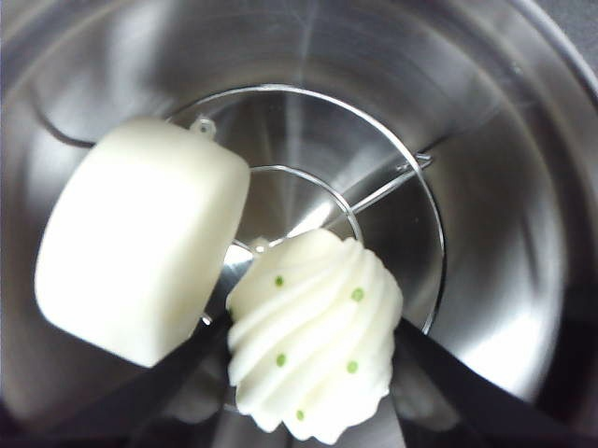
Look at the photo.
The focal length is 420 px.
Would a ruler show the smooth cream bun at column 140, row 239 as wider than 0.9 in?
Yes
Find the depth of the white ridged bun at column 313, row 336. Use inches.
4.3
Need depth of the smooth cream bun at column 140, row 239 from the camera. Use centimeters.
9.2
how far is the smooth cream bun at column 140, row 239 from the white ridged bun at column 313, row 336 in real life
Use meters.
0.049
